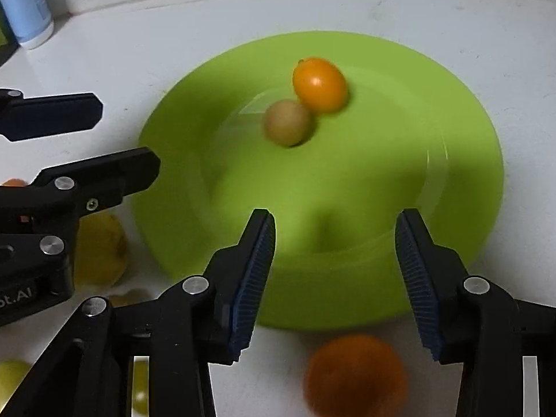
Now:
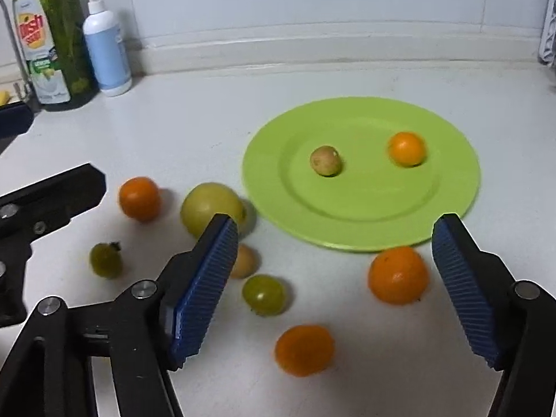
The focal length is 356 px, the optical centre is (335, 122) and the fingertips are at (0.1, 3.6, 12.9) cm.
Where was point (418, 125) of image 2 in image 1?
[411, 75]
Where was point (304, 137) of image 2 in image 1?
[258, 87]
